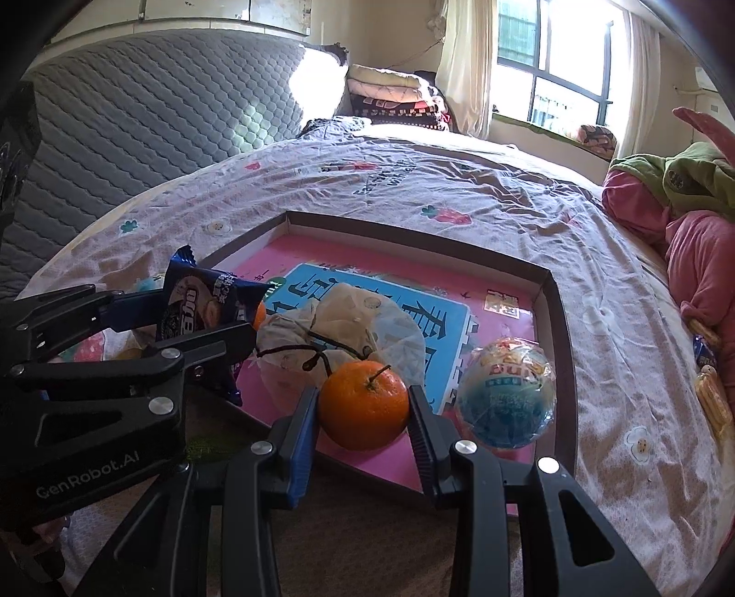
Question: How far apart, point to point, are the blue-and-white wrapped ball at (507, 405) and the white tied bag at (339, 331)?
Answer: Approx. 3.4 inches

Question: What would you say the width of the orange is?
Answer: Approx. 1.4 inches

